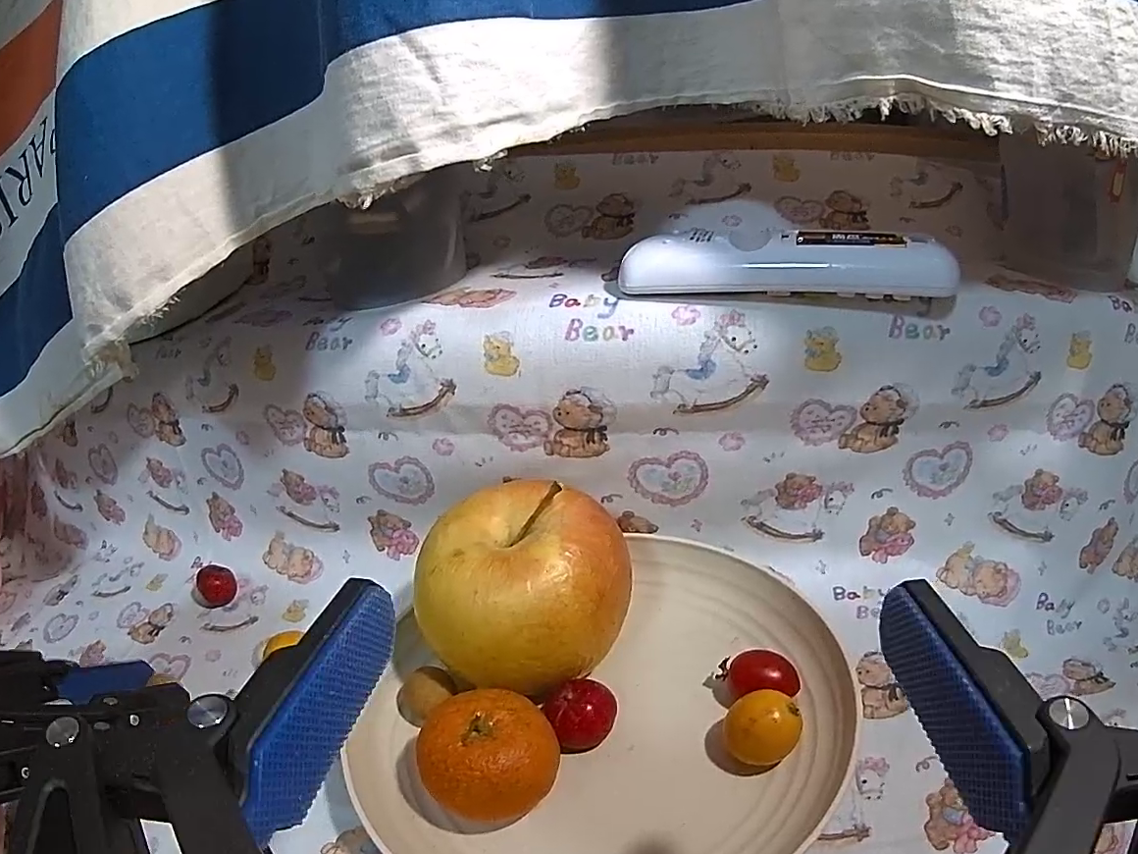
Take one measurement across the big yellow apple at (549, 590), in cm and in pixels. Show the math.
Physical size ~ 8.2 cm
Edges: (415, 565), (628, 605)
Size in pixels = sqrt((628 - 415)**2 + (605 - 565)**2) = 217 px
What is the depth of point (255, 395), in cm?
26.7
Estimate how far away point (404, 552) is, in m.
0.31
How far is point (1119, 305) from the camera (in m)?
0.22
